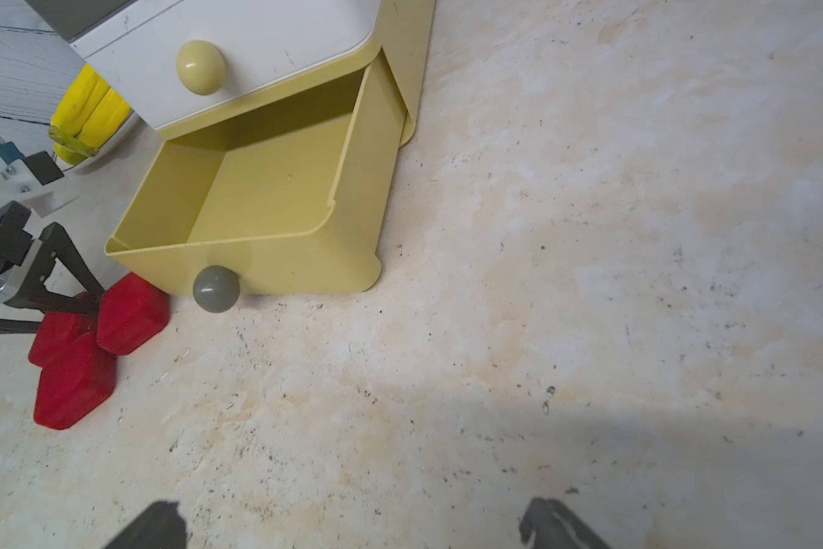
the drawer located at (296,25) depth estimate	236 millimeters
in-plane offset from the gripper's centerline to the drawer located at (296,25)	36 millimeters to the left, 100 millimeters up
